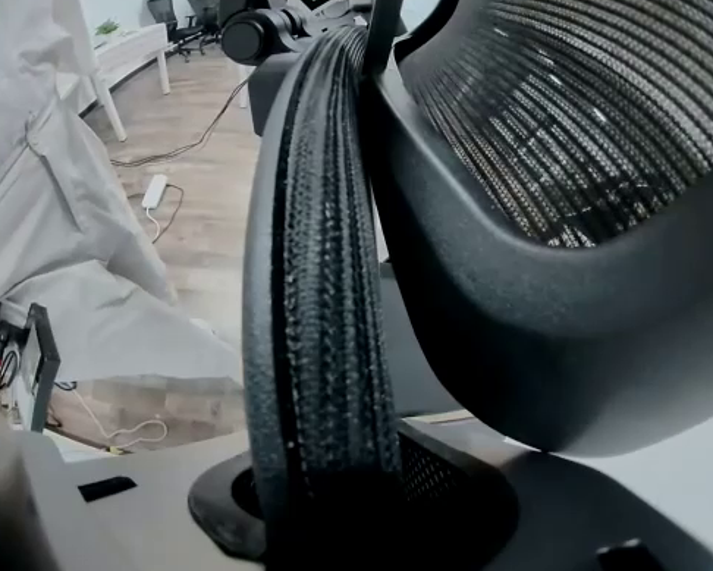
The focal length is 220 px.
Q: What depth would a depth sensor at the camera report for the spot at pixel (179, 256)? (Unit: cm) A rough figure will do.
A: Looks like 89 centimeters.
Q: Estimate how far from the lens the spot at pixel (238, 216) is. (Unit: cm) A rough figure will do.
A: Roughly 106 centimeters from the viewpoint.
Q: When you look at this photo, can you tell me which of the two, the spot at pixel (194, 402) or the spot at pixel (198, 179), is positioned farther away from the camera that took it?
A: Looks like the spot at pixel (198, 179).
